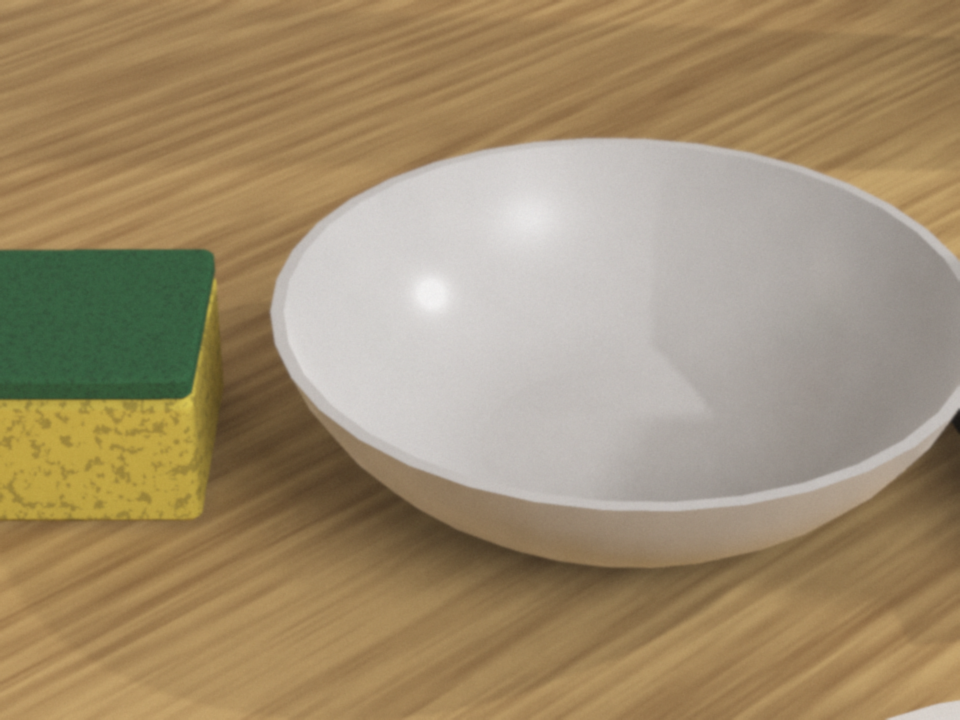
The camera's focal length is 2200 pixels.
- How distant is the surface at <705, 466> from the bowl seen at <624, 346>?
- 54 millimetres.
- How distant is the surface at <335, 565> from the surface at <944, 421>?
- 136 millimetres.
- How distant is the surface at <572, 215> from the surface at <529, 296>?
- 25 millimetres.
